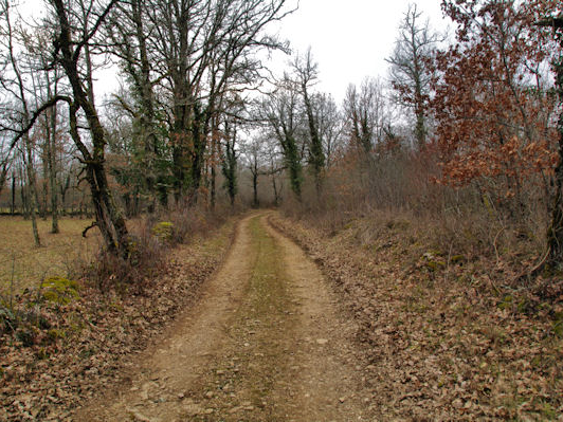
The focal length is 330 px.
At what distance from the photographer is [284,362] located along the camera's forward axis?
193 inches

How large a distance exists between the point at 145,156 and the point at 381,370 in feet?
45.4

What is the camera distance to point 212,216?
22452 mm

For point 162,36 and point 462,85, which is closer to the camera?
point 462,85

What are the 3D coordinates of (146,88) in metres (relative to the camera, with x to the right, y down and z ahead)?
(-6.22, -5.66, 15.09)

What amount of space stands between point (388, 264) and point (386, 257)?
0.54m

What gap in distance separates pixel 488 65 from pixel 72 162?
153ft

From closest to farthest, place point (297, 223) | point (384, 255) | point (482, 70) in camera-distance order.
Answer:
point (482, 70)
point (384, 255)
point (297, 223)

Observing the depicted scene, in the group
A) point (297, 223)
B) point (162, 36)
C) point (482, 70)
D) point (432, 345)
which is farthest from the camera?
point (297, 223)

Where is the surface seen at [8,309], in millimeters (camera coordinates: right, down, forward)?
(-4096, 1478, 4911)

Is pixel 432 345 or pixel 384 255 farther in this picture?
pixel 384 255

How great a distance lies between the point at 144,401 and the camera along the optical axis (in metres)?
4.13

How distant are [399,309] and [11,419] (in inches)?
226

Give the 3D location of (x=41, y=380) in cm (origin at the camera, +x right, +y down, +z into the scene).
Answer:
(-307, 216, 418)

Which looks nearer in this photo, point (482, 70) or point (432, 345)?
point (432, 345)

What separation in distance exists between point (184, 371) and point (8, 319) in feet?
9.06

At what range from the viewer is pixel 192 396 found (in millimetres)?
4184

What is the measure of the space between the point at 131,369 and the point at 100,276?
9.25 feet

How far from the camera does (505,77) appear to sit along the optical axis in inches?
277

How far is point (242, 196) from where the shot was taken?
51.1 metres

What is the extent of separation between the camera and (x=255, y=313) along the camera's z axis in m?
6.90

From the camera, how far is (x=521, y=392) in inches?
135

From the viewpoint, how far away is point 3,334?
4662 millimetres
